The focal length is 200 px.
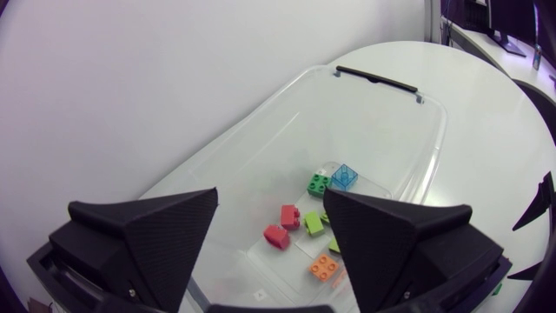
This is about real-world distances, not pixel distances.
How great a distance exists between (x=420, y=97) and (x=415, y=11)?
1.219 meters

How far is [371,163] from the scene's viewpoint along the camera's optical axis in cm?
31.8

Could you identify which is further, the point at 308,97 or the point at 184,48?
the point at 184,48

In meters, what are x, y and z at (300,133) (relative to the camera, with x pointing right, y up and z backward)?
(0.042, 0.011, -0.270)

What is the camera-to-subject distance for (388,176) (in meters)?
0.291

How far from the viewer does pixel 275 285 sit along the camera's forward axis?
9.26 inches

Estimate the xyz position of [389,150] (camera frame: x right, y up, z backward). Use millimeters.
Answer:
(225, -17, -321)

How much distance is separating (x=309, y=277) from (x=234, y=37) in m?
0.485

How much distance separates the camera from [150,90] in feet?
1.166

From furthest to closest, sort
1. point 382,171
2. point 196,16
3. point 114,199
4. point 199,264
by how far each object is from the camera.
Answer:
point 114,199
point 196,16
point 382,171
point 199,264

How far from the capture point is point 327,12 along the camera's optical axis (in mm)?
493

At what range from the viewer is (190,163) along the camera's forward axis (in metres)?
0.472

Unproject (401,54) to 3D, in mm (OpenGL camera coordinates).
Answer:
(448, 297, -511)

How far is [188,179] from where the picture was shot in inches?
7.33

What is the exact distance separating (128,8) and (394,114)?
47.3 centimetres

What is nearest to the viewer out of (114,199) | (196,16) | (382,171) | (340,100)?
(340,100)

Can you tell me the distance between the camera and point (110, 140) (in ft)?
1.125

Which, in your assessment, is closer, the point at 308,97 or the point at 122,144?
the point at 308,97

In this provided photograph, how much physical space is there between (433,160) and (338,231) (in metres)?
0.102

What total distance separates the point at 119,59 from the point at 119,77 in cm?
3.8

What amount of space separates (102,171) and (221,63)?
404 mm

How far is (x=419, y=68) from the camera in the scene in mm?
443

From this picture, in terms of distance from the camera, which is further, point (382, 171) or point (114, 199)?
point (114, 199)
